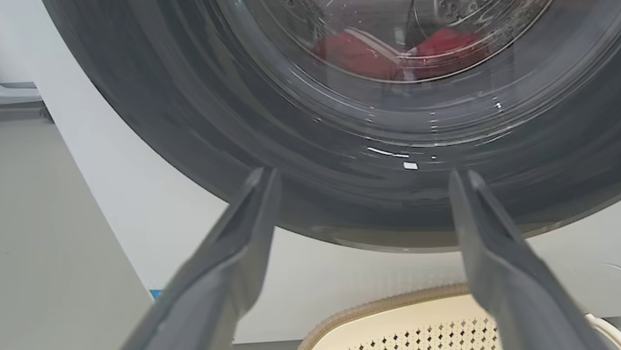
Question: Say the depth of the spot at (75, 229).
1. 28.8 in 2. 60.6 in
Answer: 1

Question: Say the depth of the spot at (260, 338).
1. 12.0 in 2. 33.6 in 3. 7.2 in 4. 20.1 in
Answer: 4

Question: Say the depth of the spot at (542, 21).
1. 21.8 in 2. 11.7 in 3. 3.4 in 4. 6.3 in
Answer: 2

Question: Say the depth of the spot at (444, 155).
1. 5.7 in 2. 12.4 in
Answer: 2

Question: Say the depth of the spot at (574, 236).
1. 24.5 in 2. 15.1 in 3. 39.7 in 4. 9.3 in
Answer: 2

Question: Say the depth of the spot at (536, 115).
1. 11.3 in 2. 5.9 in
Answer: 1

